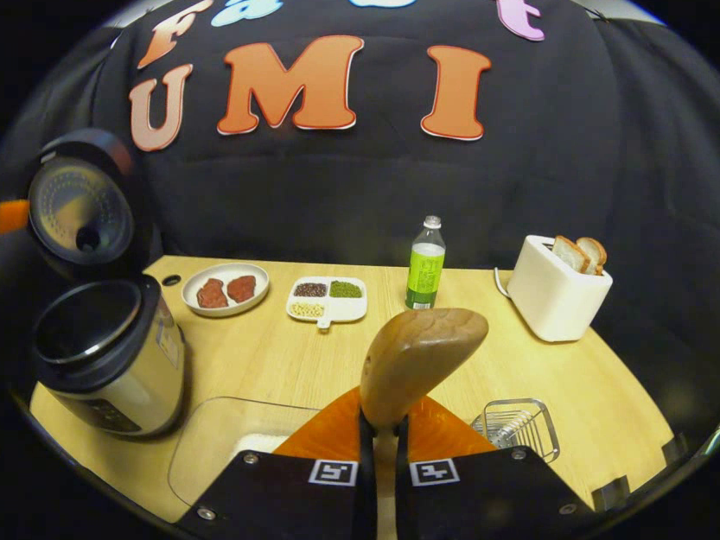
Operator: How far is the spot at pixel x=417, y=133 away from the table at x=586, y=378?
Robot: Looks like 67.0 cm.
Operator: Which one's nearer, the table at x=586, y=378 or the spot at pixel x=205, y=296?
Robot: The table at x=586, y=378 is nearer.
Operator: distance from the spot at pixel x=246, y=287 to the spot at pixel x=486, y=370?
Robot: approx 50.8 cm
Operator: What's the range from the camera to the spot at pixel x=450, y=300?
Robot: Around 56.1 cm.
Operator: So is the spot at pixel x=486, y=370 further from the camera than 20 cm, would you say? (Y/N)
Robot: Y
